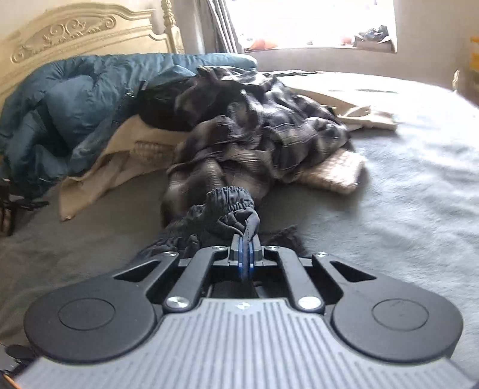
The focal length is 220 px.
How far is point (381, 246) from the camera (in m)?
0.218
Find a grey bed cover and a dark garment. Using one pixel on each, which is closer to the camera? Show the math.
Grey bed cover: pixel (408, 224), depth: about 22.9 cm
Dark garment: pixel (262, 134), depth: about 29.3 cm
Compare the depths: 22.9 < 29.3
Answer: grey bed cover
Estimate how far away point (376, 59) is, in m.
1.373
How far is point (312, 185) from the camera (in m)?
0.321
